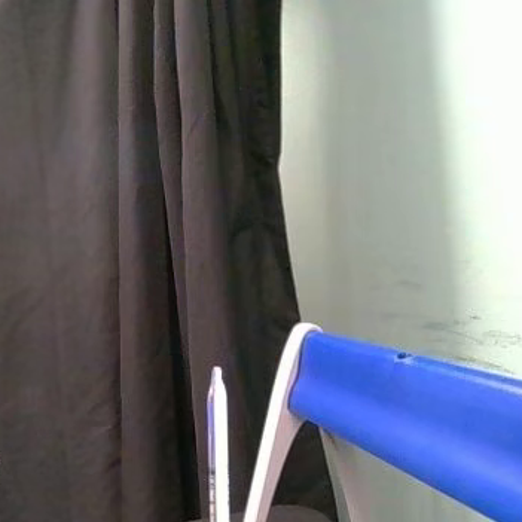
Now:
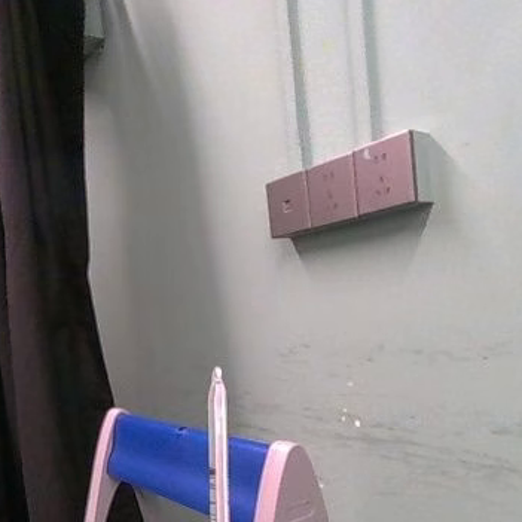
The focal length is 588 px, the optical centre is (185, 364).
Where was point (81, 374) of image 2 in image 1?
[264, 286]
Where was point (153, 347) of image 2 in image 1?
[352, 258]
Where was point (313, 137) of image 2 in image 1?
out of view
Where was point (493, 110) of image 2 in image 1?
out of view
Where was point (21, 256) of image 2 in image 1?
[200, 141]
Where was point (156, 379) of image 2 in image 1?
[353, 298]
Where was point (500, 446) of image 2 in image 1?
out of view
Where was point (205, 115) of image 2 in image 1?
out of view
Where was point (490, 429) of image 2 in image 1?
out of view
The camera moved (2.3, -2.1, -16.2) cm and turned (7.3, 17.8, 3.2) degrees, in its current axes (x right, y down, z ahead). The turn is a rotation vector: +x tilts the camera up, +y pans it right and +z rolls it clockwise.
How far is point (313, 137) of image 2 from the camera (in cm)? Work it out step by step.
Match in image 1: out of view, so can't triangulate
Depth ~ 86.1 cm
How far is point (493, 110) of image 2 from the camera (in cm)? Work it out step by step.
Match in image 1: out of view, so can't triangulate
Depth ~ 64.6 cm
